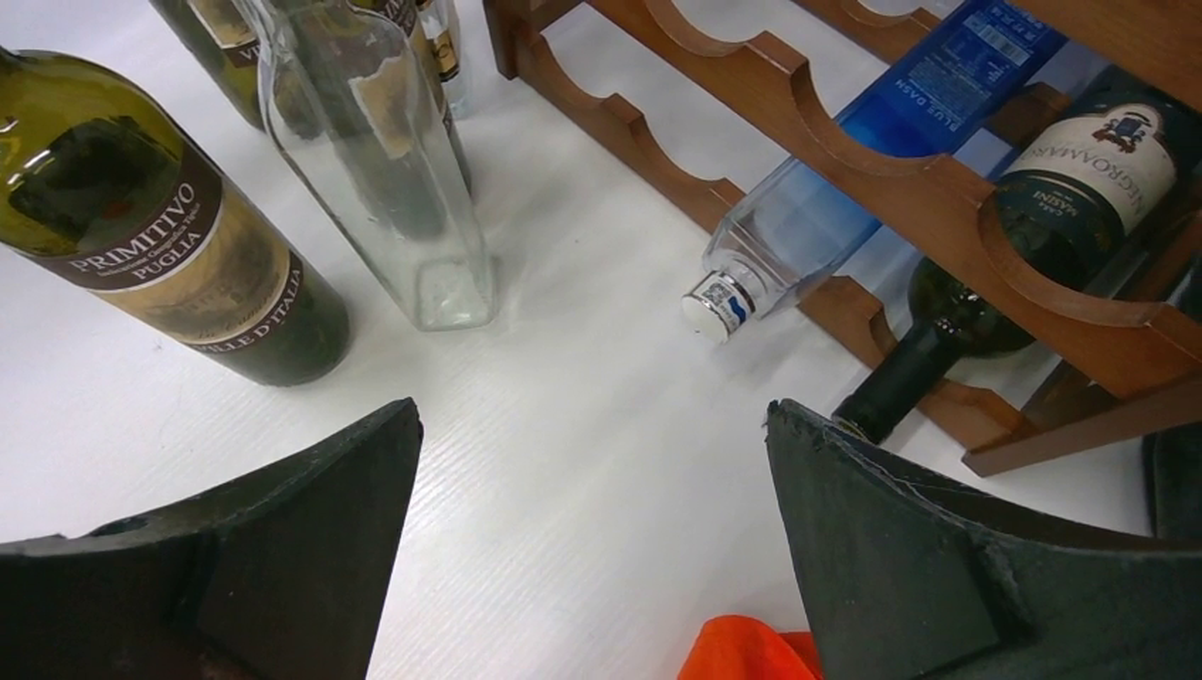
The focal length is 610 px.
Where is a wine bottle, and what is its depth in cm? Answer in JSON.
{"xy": [126, 213], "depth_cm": 21.8}
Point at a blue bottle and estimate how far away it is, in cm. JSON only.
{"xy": [794, 227], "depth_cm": 31.6}
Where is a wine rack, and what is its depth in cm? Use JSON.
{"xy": [1120, 393], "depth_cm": 23.7}
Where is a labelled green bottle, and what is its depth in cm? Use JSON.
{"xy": [210, 27], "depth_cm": 35.4}
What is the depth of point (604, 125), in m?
0.411
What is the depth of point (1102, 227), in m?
0.306
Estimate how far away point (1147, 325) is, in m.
0.216
